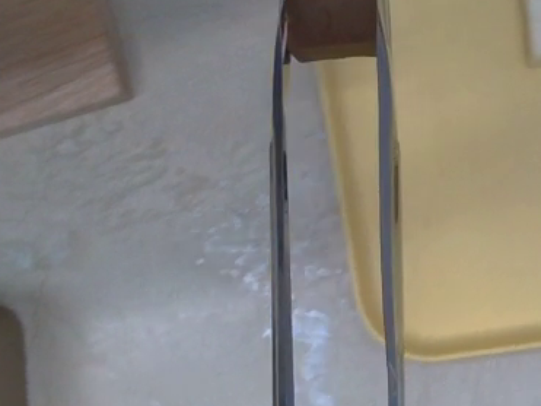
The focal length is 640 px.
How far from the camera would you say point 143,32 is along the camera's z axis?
0.336 metres

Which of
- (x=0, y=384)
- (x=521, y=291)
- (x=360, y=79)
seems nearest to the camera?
(x=521, y=291)

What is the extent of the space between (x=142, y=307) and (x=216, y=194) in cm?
7.0

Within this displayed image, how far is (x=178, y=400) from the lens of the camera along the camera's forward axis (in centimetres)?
32.7

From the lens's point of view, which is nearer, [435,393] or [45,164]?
[435,393]

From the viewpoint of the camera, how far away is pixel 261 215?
318 millimetres

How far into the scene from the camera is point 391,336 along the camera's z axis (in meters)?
0.292

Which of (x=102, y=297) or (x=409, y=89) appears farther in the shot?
(x=102, y=297)

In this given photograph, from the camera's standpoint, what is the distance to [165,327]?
1.082 feet

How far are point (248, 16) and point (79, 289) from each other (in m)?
0.164

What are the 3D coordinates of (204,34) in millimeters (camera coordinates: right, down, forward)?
(-31, -82, 328)

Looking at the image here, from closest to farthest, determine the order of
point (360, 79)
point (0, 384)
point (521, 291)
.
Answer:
point (521, 291) < point (360, 79) < point (0, 384)

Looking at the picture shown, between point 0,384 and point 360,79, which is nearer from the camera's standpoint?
point 360,79

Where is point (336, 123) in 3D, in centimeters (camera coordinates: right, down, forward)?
(3.2, -3.8, 30.6)

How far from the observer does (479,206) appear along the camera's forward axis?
289 mm

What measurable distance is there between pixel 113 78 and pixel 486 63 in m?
0.179

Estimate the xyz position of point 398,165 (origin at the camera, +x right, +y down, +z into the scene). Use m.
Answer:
(0.061, -0.017, 0.298)

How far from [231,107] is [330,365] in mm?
137

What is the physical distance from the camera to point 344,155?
30.5 centimetres

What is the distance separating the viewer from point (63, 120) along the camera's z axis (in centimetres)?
34.5

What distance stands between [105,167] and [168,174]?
0.112ft

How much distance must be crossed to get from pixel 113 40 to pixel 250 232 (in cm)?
11.6

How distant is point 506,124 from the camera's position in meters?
0.287
